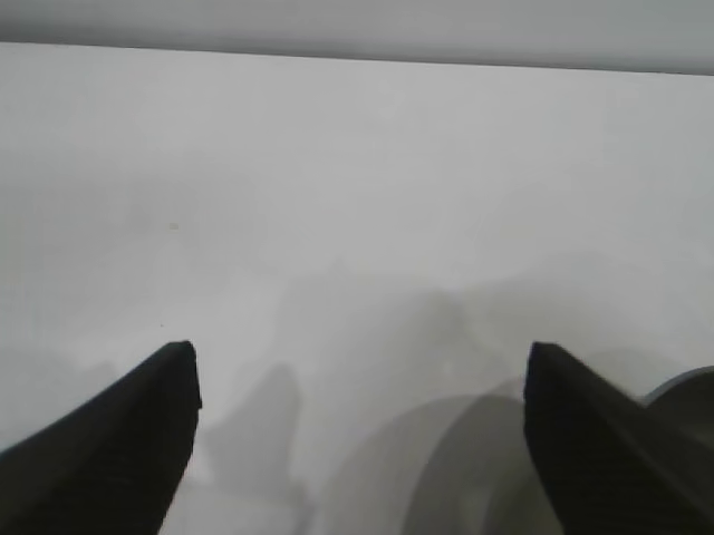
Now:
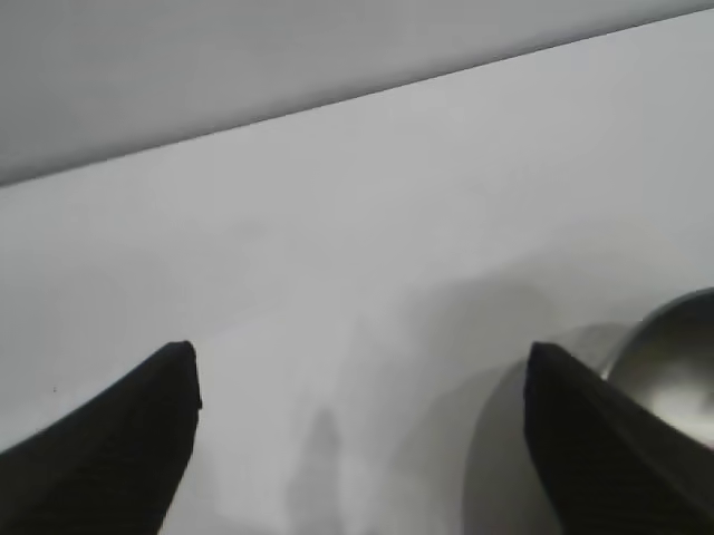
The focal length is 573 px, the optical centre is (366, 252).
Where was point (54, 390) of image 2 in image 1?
out of view
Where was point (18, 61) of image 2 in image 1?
out of view
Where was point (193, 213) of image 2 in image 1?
[163, 152]
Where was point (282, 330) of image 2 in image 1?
[238, 311]
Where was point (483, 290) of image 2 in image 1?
[460, 316]
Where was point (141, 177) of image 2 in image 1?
[109, 94]
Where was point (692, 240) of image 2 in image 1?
[666, 311]
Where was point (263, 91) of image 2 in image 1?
[272, 38]
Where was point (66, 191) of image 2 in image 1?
[13, 84]
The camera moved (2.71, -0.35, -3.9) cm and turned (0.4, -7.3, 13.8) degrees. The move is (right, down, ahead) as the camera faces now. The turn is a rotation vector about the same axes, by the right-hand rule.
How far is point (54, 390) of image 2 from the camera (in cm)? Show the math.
Match in image 1: out of view, so can't triangulate
Estimated depth ≈ 26.4 cm
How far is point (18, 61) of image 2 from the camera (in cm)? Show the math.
Match in image 1: out of view, so can't triangulate
Estimated depth ≈ 25.5 cm
